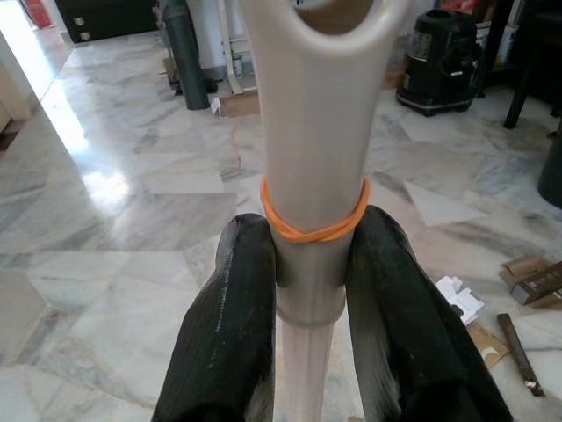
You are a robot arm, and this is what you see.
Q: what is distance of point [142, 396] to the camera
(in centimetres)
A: Roughly 82.4 centimetres from the viewpoint.
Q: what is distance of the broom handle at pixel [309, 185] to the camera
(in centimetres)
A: Roughly 6.7 centimetres from the viewpoint.
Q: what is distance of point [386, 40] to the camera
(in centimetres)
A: Roughly 6.3 centimetres from the viewpoint.
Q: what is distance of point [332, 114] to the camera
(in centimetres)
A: Roughly 6.1 centimetres from the viewpoint.
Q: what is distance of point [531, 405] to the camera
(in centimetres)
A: Roughly 75.3 centimetres from the viewpoint.
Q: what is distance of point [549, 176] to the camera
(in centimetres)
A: Roughly 116.3 centimetres from the viewpoint.
